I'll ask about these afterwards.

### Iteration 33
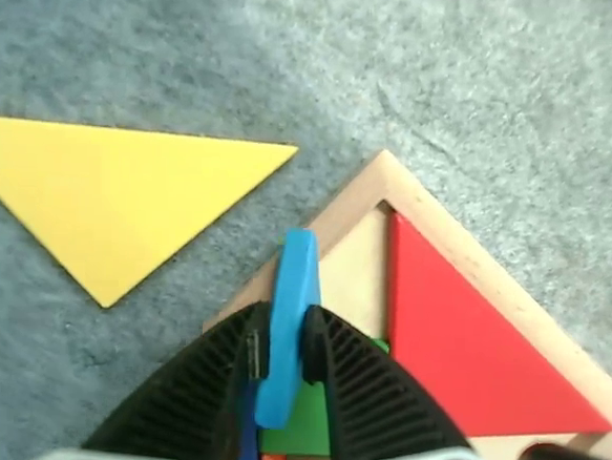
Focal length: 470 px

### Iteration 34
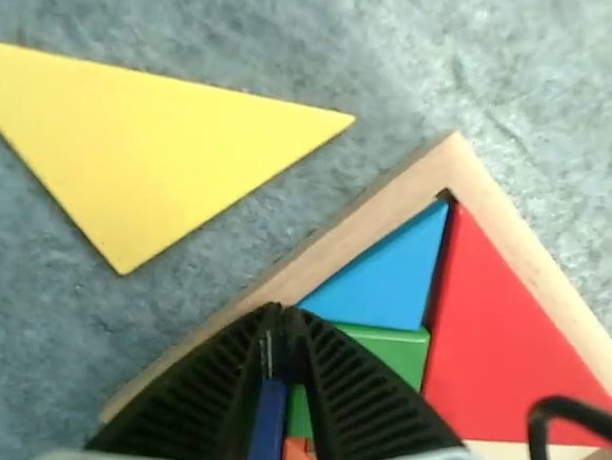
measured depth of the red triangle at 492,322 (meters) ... 0.122
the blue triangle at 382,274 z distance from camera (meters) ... 0.118
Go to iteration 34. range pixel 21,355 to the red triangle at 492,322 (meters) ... 0.130
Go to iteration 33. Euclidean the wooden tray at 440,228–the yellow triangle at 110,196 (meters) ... 0.088
